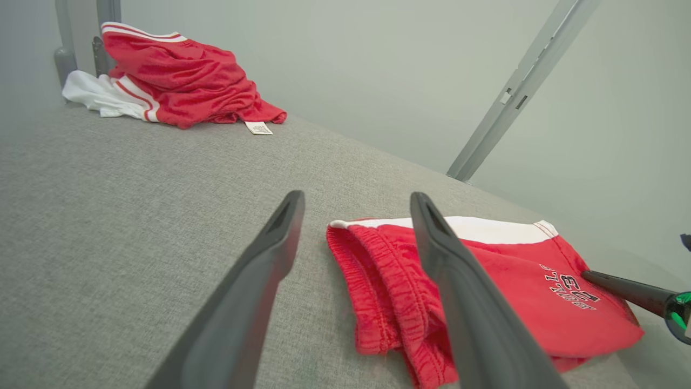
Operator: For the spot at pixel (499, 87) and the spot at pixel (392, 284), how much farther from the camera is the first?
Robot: 17 inches
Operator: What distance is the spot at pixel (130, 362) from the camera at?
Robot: 5 inches
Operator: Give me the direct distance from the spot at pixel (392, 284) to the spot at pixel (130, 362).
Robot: 6 inches
